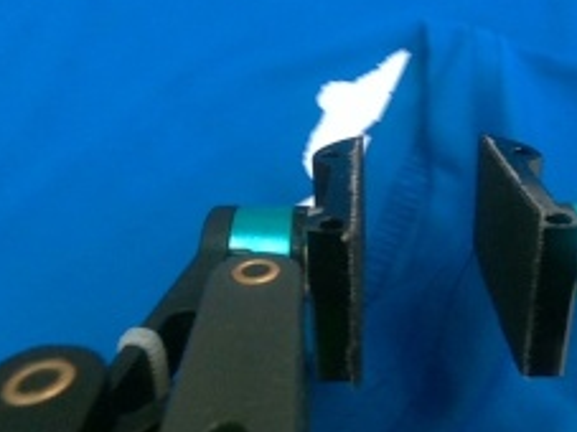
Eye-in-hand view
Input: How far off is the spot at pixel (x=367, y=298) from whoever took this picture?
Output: The camera is 11.5 cm from the spot at pixel (x=367, y=298).
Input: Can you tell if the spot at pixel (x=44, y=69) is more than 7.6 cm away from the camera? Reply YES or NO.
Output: YES
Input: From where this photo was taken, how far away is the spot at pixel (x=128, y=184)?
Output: The depth is 14.5 cm.
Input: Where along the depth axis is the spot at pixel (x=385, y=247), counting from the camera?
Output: Roughly 12.2 cm.
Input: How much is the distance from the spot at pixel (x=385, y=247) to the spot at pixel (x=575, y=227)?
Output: roughly 5.3 cm
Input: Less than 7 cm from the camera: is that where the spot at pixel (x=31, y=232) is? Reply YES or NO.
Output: NO
